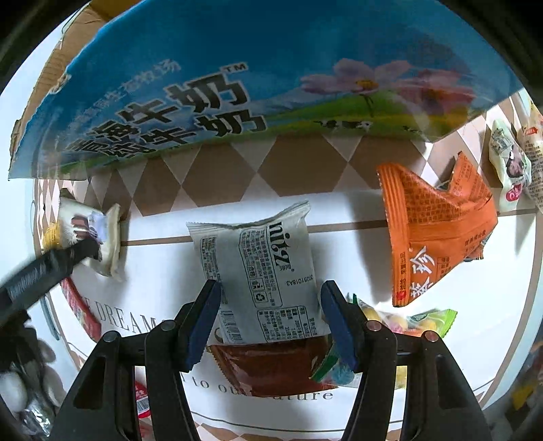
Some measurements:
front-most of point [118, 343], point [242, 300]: Point [118, 343]
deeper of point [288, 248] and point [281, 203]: Point [281, 203]
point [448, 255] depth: 3.8 inches
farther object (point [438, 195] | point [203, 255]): Point [203, 255]
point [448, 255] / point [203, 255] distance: 6.4 inches
